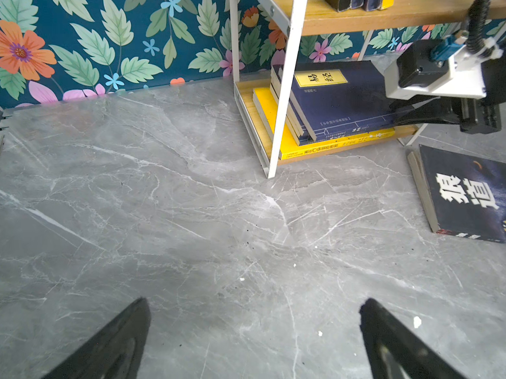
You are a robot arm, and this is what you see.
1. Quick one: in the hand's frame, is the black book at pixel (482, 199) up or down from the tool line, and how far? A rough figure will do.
Down: 9 cm.
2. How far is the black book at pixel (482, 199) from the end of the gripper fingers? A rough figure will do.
44 cm.
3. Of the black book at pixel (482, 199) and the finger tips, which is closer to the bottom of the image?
The finger tips.
